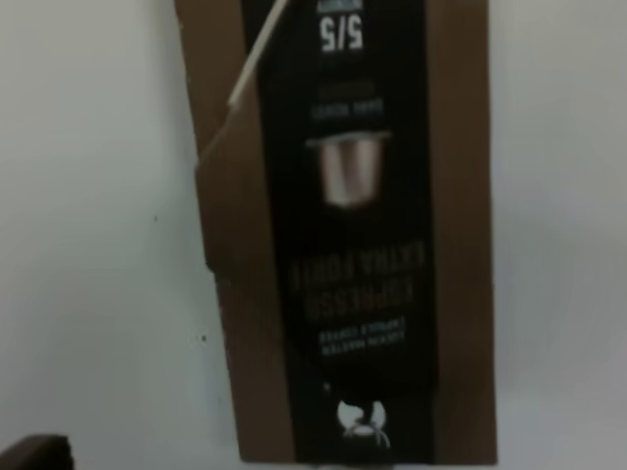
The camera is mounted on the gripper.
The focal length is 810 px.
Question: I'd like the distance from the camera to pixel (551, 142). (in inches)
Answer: roughly 7.5 inches

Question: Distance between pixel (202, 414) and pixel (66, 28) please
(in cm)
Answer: roughly 9.9 centimetres

